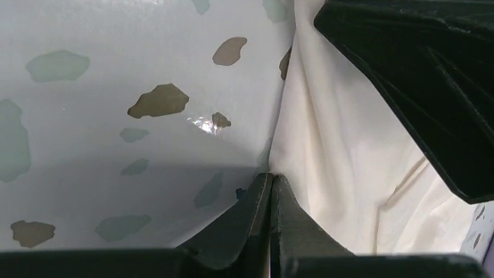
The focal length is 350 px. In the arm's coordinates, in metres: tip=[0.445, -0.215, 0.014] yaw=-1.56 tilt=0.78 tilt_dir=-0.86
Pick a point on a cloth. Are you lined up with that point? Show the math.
Cloth: pixel (353, 165)
Where the gripper would land, going straight down: (265, 176)
Offset right in the image: about 0.048 m
Offset up in the image: about -0.007 m (as if seen from straight overhead; perspective puts the point's pixel above the landing spot)
Image right, in the arm's axes = (cos(yaw), sin(yaw)) = (cos(-1.56), sin(-1.56)) = (0.011, -1.000)
Image up, in the arm's axes = (-sin(yaw), cos(yaw)) = (1.000, 0.011)
Move = offset right * image right + offset up * image up = 0.048 * (0.011, -1.000) + (-0.007) * (1.000, 0.011) = (-0.006, -0.048) m
Target = tip + move = (0.445, -0.215) + (-0.006, -0.048) = (0.439, -0.263) m
Length of the move = sqrt((-0.006)^2 + (-0.048)^2) = 0.048 m
Lined up (within 0.02 m)? 0.048 >= 0.02, so no
